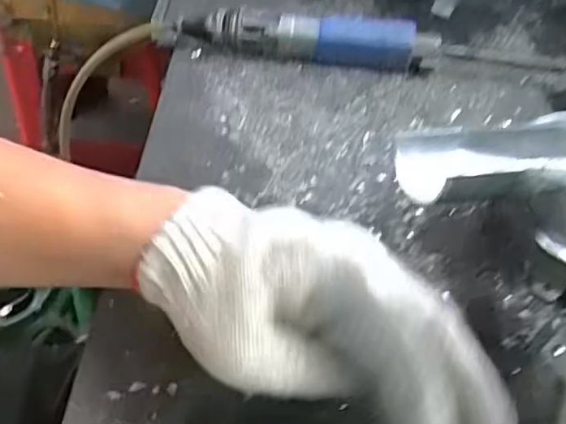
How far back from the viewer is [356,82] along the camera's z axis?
1.554ft

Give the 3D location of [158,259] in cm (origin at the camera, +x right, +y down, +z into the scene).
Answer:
(-5.6, 2.1, 27.9)

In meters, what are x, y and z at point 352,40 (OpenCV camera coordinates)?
(0.052, -0.130, 0.467)

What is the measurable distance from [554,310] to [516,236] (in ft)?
0.170

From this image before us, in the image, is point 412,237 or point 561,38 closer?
point 412,237

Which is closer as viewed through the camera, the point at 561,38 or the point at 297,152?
the point at 297,152

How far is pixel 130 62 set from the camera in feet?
3.207

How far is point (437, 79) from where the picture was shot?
472mm

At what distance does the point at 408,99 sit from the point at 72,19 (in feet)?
2.001

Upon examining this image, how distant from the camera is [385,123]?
1.481 ft

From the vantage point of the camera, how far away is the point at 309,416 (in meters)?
0.328

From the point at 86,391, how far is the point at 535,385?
24.6 centimetres

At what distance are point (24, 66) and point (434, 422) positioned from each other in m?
0.955

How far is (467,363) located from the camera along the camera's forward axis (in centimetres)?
25.2

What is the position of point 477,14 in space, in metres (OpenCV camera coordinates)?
(0.160, -0.163, 0.509)

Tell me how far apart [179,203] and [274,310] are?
7.1 centimetres

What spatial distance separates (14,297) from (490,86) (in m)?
0.922

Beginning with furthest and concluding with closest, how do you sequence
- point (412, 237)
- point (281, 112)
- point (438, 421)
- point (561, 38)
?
point (561, 38) > point (281, 112) > point (412, 237) > point (438, 421)

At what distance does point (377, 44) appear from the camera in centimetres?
46.6

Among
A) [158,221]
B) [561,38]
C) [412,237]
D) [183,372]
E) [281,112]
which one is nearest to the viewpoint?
[158,221]

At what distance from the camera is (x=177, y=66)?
47.4 cm

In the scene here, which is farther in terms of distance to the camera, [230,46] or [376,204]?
[230,46]

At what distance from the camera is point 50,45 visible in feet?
3.082
